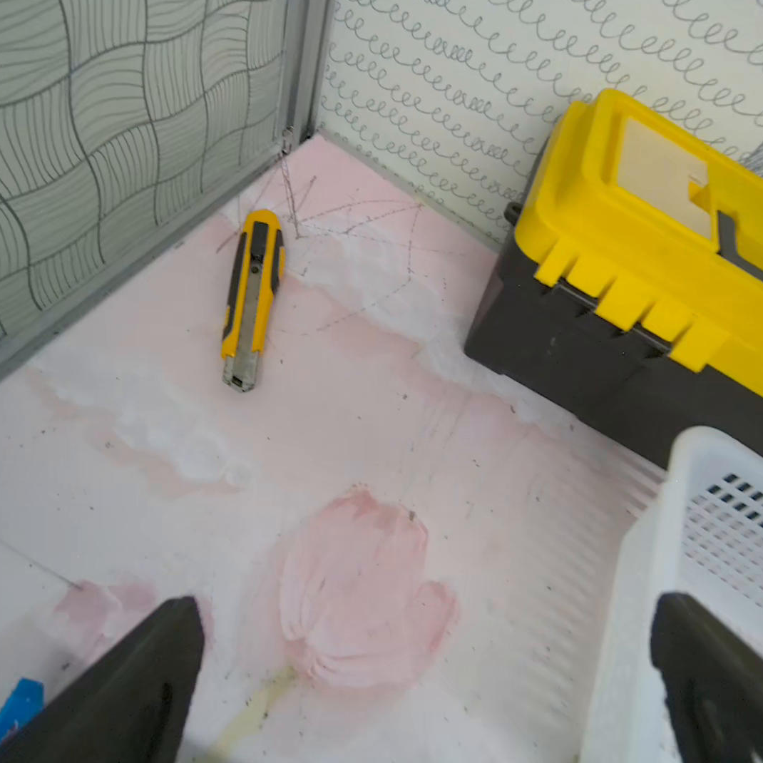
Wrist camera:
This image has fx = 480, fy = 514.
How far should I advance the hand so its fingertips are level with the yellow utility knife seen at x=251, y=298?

Roughly 28.2 centimeters.

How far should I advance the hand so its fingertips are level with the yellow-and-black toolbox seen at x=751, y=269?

Roughly 22.0 centimeters.

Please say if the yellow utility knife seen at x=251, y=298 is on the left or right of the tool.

Left, that's it.

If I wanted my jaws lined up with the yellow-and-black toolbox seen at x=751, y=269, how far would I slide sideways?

For the yellow-and-black toolbox seen at x=751, y=269: 19.7 centimeters right.

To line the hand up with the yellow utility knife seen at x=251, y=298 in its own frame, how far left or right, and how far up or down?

The alignment correction needed for the yellow utility knife seen at x=251, y=298 in gripper coordinates is 13.5 centimeters left and 4.1 centimeters down.

